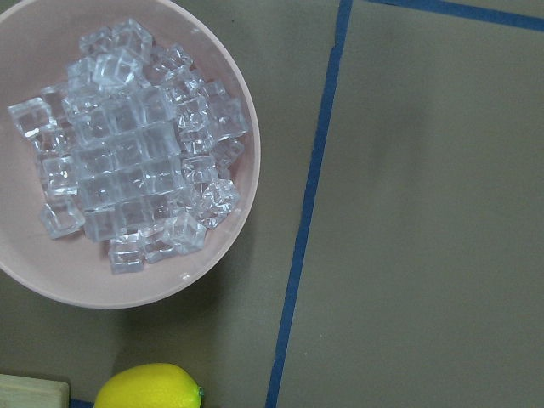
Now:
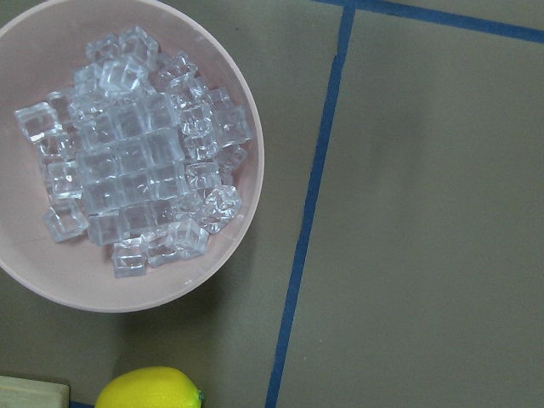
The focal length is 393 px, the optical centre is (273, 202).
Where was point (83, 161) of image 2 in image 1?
[78, 156]
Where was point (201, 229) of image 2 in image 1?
[199, 224]
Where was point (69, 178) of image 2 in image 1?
[64, 173]
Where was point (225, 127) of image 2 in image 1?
[221, 120]
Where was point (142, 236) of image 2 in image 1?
[139, 232]
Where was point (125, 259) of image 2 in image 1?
[122, 255]
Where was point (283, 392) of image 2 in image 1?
[284, 387]
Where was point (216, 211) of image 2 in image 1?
[213, 205]
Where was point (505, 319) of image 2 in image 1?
[507, 312]
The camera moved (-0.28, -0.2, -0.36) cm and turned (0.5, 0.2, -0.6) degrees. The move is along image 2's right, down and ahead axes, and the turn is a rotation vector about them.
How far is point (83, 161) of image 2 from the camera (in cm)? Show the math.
Same point in image 1: (78, 156)
Lens distortion: small
Without the rotation = (78, 156) rotated by (-0.5, -0.2, 0.6) degrees = (77, 157)
Disparity in x = 77 - 83 = -6 px, too small to triangulate
Estimated depth ≈ 29.2 cm
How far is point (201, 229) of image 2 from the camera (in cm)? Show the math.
Same point in image 1: (199, 224)
Lens distortion: small
Without the rotation = (199, 224) rotated by (-0.5, -0.2, 0.6) degrees = (197, 227)
Disparity in x = 197 - 201 = -4 px, too small to triangulate
Estimated depth ≈ 30.0 cm
